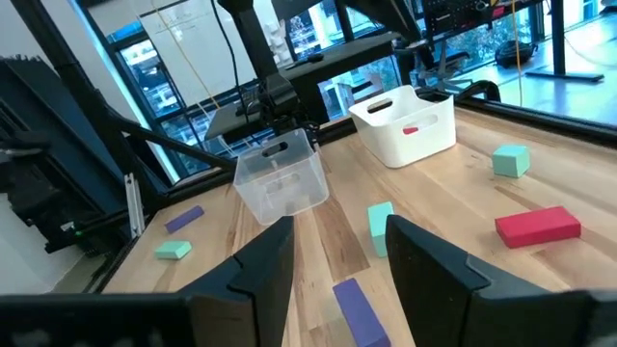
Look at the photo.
Would moving the gripper 6 centimeters in its pointing direction leave it still before the red block at pixel 543,226? Yes or no?
Yes
Would moving the gripper 7.4 centimeters in its pointing direction leave it still before the purple-blue block at pixel 362,322? Yes or no?
Yes
In the wrist camera's image, what's the vertical gap between the purple-blue block at pixel 362,322 and the gripper's pointing direction in centimetres?
Down 15.3 centimeters
Could you work out how far sideways the hand must move to line up with the purple-blue block at pixel 362,322 in centimetres?
Right 3.0 centimeters
